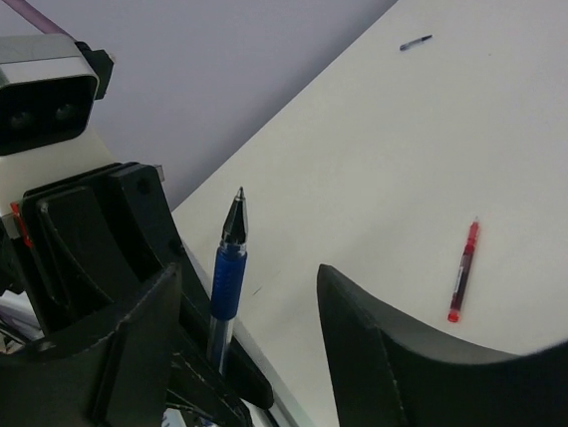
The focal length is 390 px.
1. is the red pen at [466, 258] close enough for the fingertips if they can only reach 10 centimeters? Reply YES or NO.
NO
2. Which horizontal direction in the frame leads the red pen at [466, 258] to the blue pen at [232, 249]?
Left
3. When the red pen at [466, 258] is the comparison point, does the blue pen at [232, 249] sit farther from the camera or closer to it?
Closer
